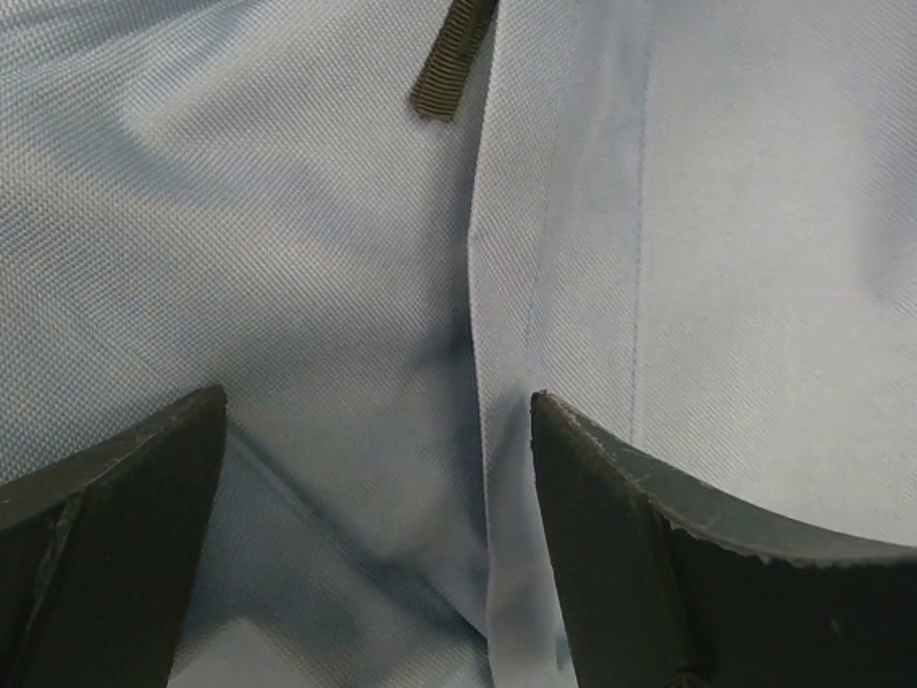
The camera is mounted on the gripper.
gripper advance needed to reach the fabric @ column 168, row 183 (inches):
1.1
the fabric sideways correction (inches; positive means right):
-1.7
